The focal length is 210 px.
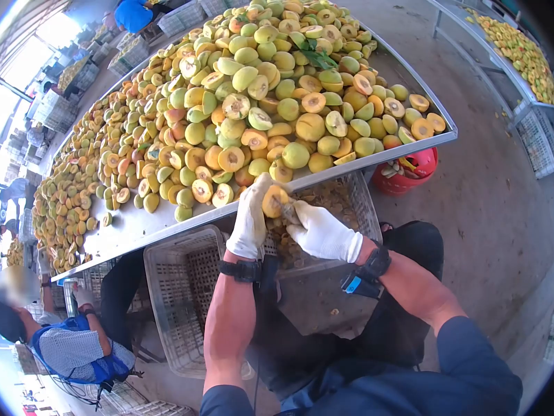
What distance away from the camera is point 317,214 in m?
0.331

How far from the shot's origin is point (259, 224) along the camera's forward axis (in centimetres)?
34.0

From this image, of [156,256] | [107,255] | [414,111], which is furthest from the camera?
[156,256]

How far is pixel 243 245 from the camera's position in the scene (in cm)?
33.6

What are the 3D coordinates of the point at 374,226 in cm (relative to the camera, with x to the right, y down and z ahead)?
(27.2, 5.0, 54.9)

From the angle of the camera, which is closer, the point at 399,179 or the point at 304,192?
the point at 399,179

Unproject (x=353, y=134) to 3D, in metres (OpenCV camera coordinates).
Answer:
(0.179, -0.171, 0.454)

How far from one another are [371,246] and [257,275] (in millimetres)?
199

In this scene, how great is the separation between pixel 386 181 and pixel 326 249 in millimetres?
528

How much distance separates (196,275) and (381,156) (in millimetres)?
877

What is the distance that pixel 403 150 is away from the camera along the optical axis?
0.390 meters

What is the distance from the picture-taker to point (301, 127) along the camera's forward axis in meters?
0.446

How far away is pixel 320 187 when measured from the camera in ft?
2.645

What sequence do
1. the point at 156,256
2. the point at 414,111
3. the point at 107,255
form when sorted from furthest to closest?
the point at 156,256, the point at 107,255, the point at 414,111

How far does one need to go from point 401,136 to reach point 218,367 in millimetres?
599

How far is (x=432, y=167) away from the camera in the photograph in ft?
1.692

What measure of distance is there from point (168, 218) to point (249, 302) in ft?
1.215

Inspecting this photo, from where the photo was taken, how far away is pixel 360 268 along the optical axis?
0.309 meters

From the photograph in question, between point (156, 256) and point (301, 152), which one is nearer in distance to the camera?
point (301, 152)

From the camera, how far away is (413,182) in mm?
619

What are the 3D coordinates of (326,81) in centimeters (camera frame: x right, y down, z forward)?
(13.0, -32.6, 46.6)

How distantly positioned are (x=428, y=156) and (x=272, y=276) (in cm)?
58.4
